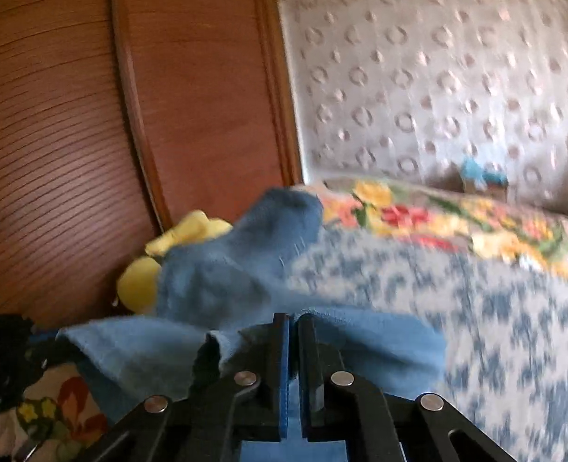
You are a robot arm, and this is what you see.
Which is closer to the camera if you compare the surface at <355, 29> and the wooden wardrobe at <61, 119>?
Going with the wooden wardrobe at <61, 119>.
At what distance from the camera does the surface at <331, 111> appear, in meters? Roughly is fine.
Close to 2.10 meters.
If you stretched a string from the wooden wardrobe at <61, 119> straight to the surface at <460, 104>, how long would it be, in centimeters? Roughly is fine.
I get 205 centimeters.
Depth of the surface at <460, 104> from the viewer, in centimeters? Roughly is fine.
Depth: 155 centimeters.
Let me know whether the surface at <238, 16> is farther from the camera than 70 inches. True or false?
False
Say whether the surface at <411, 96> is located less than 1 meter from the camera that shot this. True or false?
False
